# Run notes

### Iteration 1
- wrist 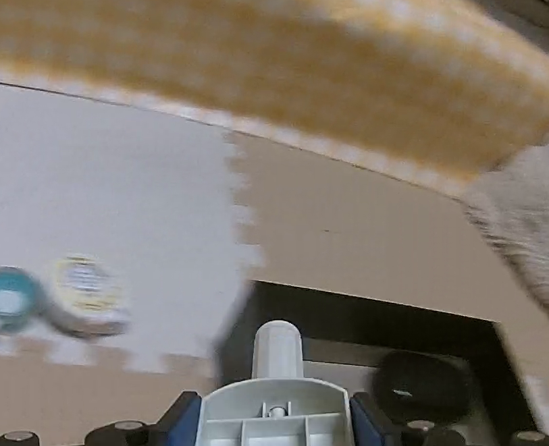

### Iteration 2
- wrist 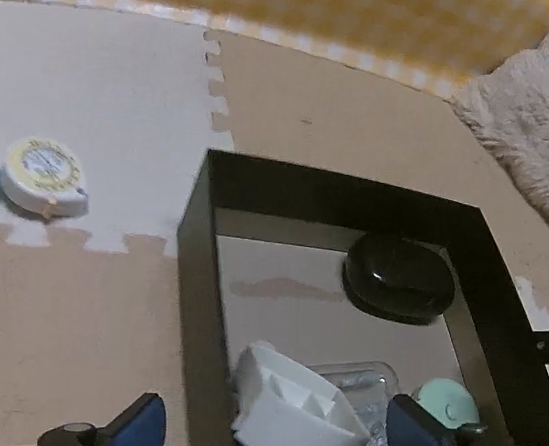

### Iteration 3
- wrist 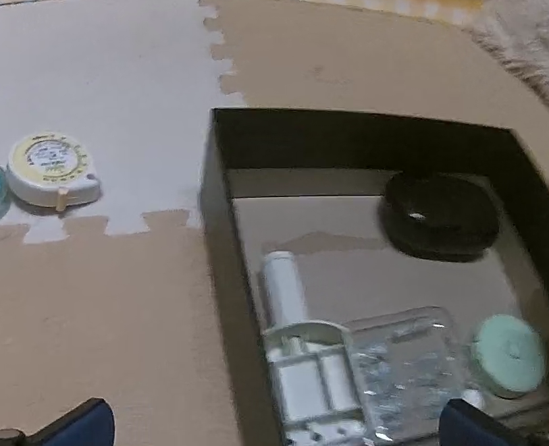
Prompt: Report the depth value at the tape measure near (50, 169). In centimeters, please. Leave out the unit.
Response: 26.7

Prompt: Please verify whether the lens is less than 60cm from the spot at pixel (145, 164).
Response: Yes.

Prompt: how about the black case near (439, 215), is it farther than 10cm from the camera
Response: Yes.

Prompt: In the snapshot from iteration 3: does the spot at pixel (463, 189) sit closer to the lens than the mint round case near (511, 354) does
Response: No.

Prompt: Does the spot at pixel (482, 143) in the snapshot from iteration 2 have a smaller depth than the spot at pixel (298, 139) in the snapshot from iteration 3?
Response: No.

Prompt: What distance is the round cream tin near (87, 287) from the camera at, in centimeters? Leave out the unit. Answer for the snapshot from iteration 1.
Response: 28.7

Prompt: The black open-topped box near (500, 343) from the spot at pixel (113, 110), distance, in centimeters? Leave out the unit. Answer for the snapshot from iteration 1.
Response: 40.9

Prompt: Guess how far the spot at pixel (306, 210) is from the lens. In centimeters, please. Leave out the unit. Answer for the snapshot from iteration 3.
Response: 30.9

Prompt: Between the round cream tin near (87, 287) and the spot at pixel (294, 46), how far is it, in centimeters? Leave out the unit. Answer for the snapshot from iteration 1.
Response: 30.0

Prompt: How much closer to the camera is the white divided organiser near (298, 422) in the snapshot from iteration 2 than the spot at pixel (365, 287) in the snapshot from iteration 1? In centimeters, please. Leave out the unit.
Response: 29.3

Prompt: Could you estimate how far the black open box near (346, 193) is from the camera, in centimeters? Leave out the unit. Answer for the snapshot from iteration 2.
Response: 31.2

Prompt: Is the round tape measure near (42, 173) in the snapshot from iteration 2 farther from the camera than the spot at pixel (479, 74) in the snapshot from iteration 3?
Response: No.

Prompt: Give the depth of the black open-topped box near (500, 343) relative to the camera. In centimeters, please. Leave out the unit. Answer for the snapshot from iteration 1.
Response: 33.6

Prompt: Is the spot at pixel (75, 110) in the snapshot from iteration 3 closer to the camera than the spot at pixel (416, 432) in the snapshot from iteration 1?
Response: No.

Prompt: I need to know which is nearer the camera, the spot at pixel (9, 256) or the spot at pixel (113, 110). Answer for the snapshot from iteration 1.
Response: spot at pixel (9, 256)

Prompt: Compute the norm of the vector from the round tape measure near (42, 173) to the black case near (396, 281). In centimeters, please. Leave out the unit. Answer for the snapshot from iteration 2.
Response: 22.8

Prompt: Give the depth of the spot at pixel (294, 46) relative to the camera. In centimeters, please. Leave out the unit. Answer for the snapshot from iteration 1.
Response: 46.0

